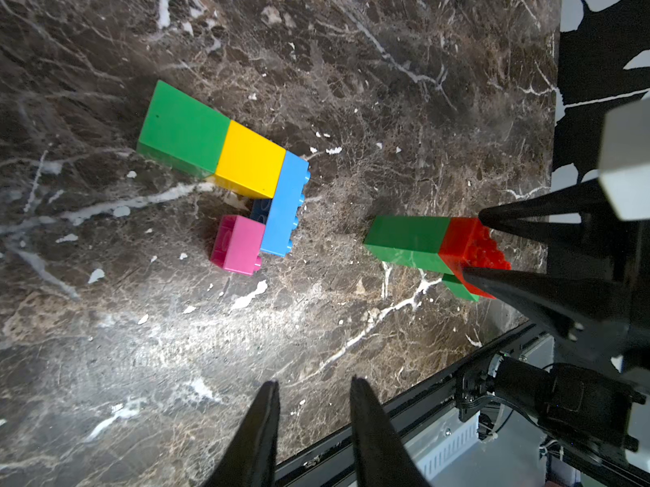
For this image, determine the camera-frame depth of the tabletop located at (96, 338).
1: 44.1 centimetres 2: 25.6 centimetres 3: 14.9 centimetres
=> 3
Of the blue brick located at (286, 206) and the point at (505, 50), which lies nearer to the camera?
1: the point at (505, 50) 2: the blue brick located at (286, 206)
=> 2
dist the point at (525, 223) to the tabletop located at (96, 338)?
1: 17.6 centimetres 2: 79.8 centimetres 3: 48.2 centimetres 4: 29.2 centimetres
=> 4
